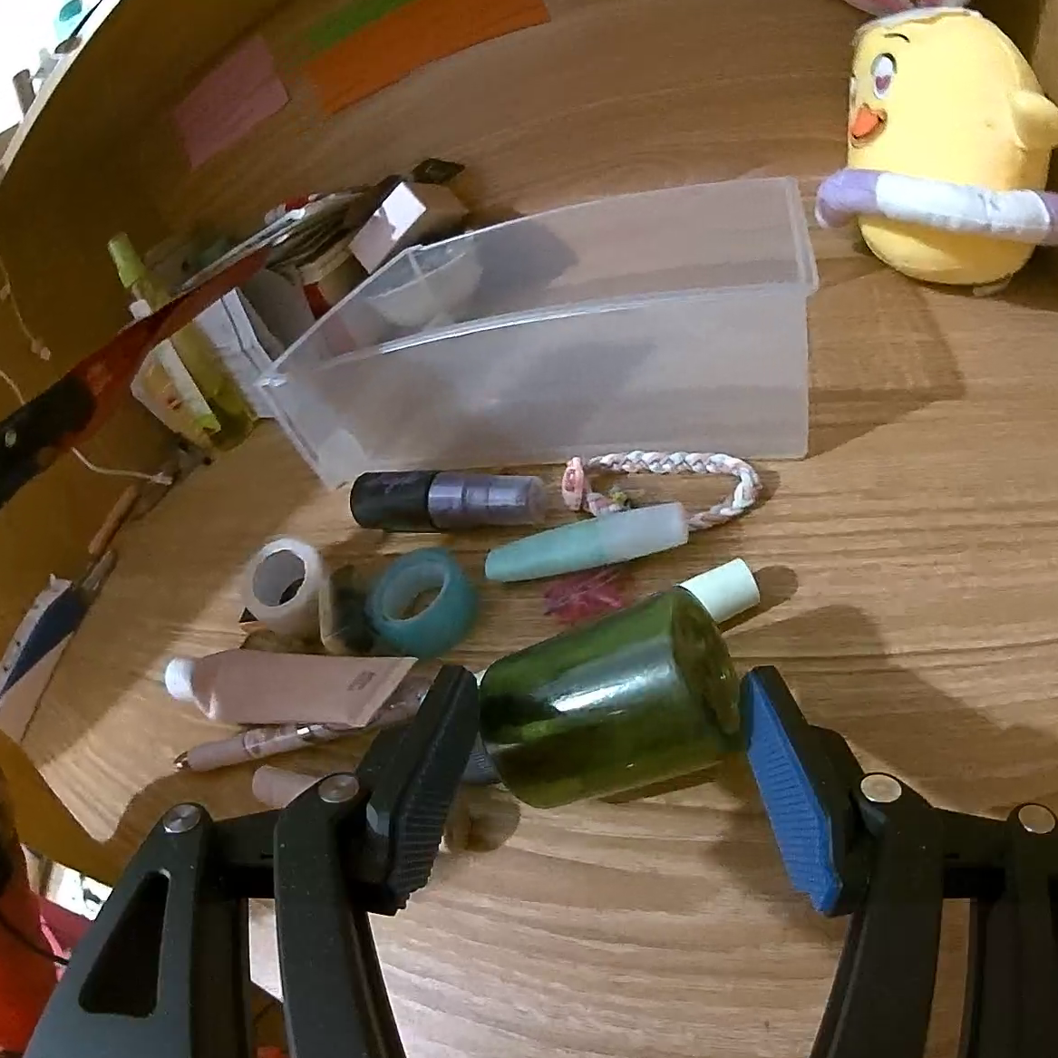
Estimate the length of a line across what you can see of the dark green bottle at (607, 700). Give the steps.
Physical size ≈ 3.8 cm
Edge pixels: (578, 627), (641, 785)
Apparent size = √((641 - 578)² + (785 - 627)²) = 170 px
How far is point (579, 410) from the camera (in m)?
0.214
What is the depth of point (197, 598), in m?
0.267
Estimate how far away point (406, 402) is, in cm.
23.1
